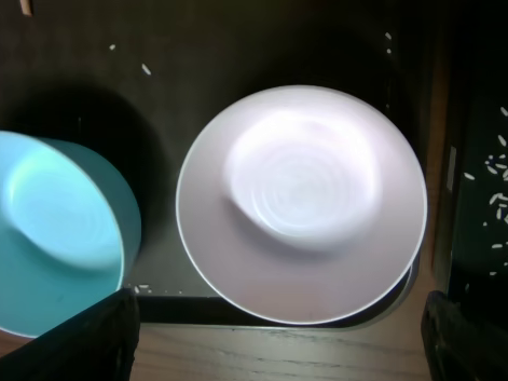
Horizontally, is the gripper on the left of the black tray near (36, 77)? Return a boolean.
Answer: False
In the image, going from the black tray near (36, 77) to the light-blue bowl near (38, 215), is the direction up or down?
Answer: down
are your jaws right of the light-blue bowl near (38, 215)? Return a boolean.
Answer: True
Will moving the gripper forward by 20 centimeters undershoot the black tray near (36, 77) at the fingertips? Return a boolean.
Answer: False
